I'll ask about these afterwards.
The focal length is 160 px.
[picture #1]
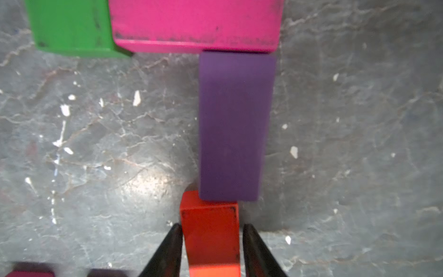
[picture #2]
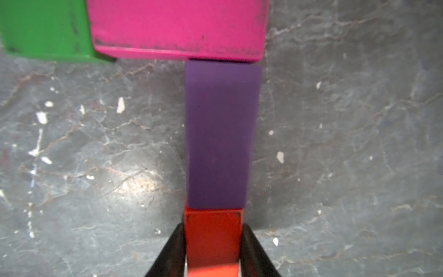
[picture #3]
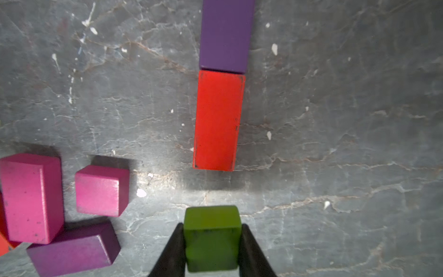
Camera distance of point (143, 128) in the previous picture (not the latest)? 7.6 cm
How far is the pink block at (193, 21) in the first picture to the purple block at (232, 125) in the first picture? 3.8 cm
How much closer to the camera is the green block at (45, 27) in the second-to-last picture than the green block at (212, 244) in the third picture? 3.5 cm
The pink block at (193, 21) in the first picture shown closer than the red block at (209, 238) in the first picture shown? yes
